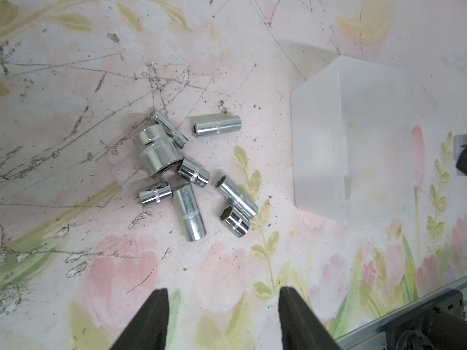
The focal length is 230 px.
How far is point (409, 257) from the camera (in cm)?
36.3
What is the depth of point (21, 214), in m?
0.170
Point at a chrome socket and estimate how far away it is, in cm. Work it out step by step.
Position in the image: (243, 203)
Edges: (219, 179), (254, 216)
Span in the image = √((254 − 219)² + (216 − 179)²) = 51 px
Actual span ≈ 5.0 cm
Depth = focal length × actual span ÷ span in the image = 230 × 5.0 ÷ 51 = 22.5 cm
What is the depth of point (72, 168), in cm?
18.3
